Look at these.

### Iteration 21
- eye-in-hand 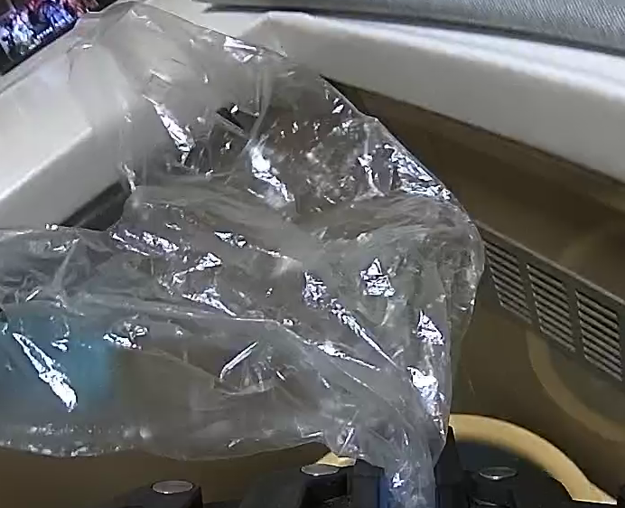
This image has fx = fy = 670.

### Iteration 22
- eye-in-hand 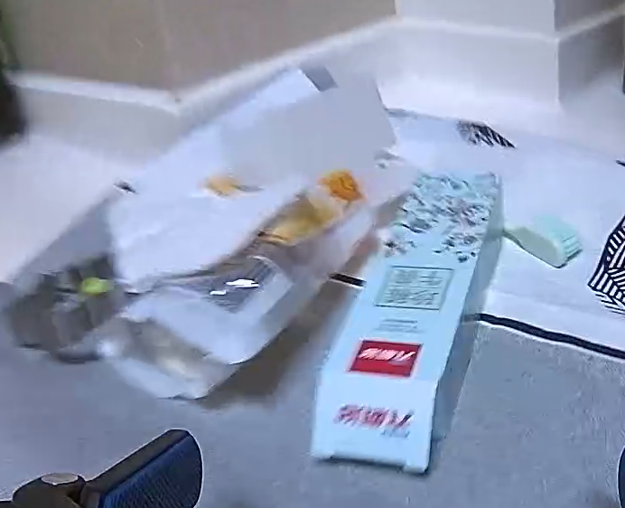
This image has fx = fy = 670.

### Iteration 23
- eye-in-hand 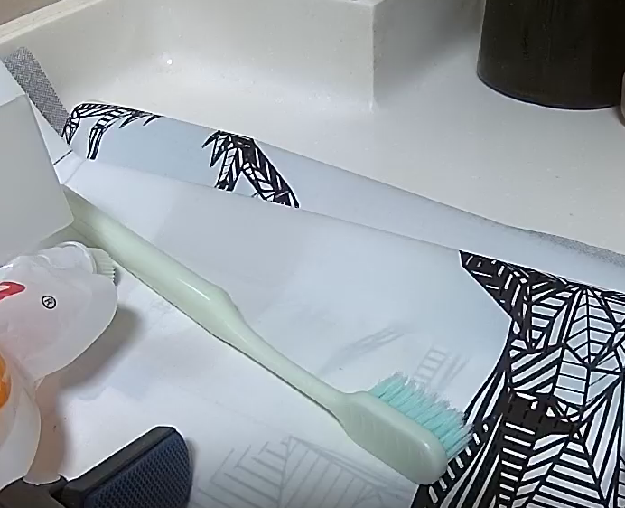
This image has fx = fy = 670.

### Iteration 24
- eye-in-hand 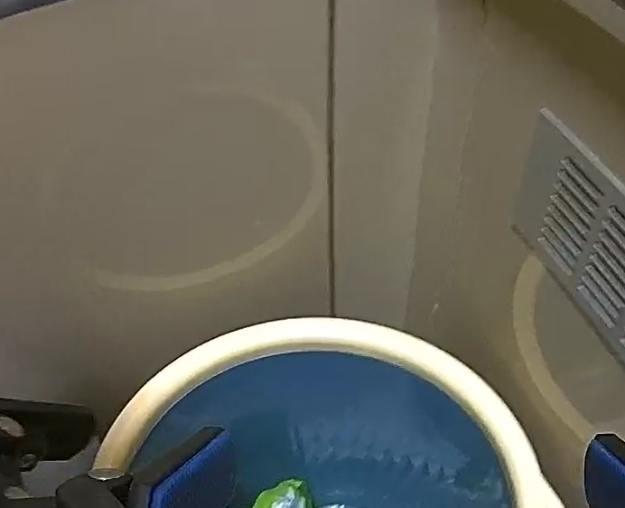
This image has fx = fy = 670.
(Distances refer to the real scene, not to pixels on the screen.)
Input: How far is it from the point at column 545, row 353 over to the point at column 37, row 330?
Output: approx. 33.3 centimeters
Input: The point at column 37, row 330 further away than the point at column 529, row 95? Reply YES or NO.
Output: YES
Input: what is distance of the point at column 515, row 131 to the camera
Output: approx. 34.7 centimeters
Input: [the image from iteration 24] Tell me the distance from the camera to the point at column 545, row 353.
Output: approx. 38.6 centimeters
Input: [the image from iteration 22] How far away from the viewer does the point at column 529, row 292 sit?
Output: approx. 27.1 centimeters
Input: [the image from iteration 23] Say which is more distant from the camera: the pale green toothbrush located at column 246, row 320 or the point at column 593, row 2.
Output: the point at column 593, row 2
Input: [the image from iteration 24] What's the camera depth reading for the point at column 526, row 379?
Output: approx. 41.6 centimeters
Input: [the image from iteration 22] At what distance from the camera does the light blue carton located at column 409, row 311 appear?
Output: approx. 22.9 centimeters
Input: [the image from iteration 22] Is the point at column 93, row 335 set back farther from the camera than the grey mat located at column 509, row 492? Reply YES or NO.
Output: YES
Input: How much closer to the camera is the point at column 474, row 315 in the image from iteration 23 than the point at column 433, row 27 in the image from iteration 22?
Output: 35.4 centimeters
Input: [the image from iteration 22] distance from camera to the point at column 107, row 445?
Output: approx. 21.8 centimeters
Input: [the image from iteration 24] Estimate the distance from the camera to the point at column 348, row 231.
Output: approx. 49.2 centimeters
